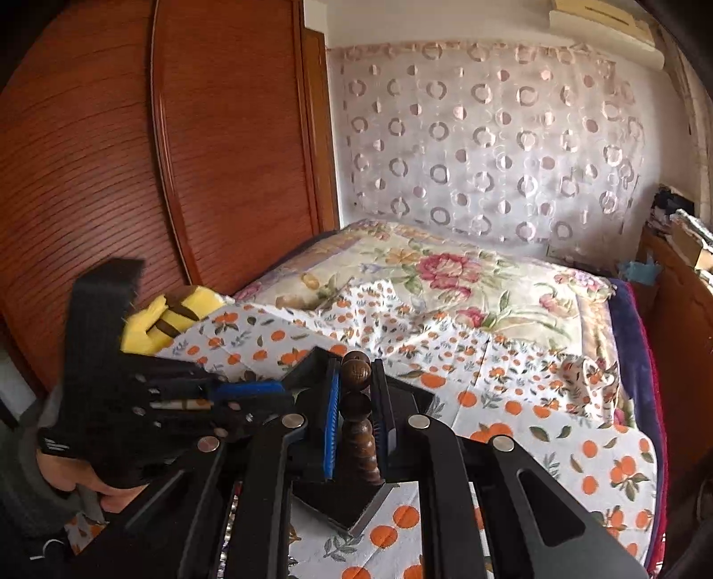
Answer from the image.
what is distance of the surface at (487, 189) to the camera
Say it as you would aloud. One hundred sixty-four centimetres.
Tell me the distance between the camera and the surface at (417, 148). Say it as you would aloud. One hundred seventy-five centimetres.
Could you estimate how far the surface at (370, 185) is from the camera? Say it as you would aloud. Two hundred ten centimetres.
Can you tell how far the surface at (561, 458) is from the camera? Say it as you would aloud. Seventeen centimetres.
Compute the depth of the surface at (428, 247) in camera coordinates. Say it as you would aloud. One hundred twenty-four centimetres.
Estimate the distance from the camera to the surface at (509, 280). Say it as you would aloud. Ninety-five centimetres.
